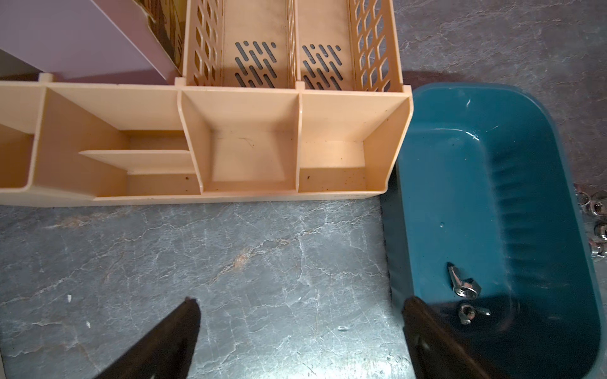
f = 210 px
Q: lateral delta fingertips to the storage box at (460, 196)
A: 7.5 in to the right.
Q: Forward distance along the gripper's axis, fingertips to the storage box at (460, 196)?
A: 6.2 in.
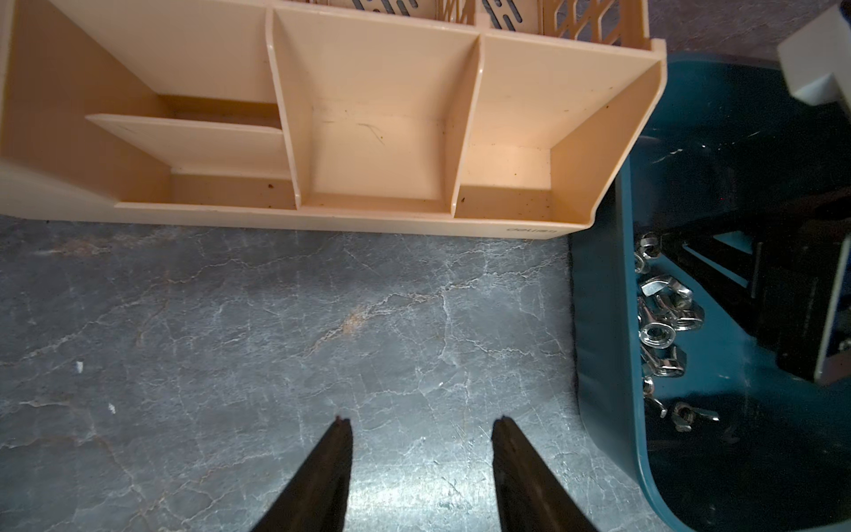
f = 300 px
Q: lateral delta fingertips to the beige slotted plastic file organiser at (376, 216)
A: 0.9 in to the left.
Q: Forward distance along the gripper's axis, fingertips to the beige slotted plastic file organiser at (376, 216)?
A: 3.5 in.
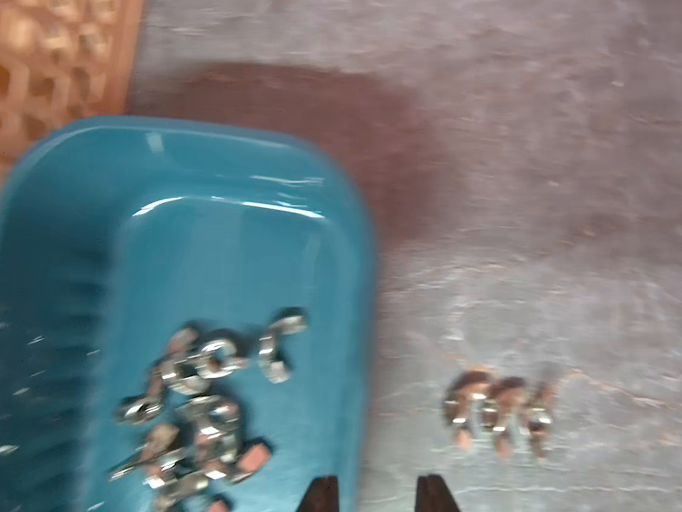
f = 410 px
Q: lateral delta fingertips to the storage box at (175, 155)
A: 3.7 in to the left.
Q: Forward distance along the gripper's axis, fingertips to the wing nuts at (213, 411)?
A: 3.8 in.
